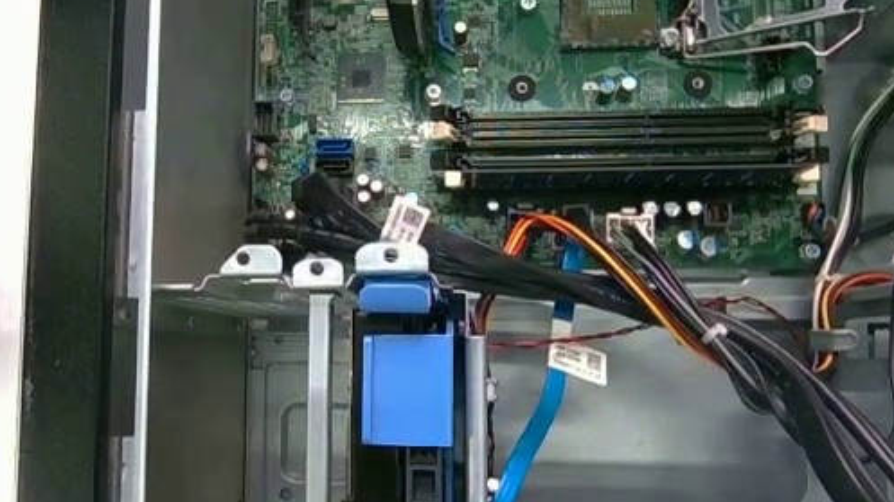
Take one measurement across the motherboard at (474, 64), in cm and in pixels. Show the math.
Real size ≈ 24.6 cm
Opposite edges: (258, 64), (817, 64)
Apparent size = 817 - 258 = 559 px
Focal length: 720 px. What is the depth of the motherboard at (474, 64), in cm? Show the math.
Distance = focal length * real size / apparent size = 720 * 24.6 / 559 = 31.7 cm
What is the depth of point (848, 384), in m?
0.262
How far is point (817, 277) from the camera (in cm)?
28.9
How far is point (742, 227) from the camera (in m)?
0.303
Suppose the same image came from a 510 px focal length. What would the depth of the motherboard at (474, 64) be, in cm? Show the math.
Distance = focal length * real size / apparent size = 510 * 24.6 / 559 = 22.4 cm
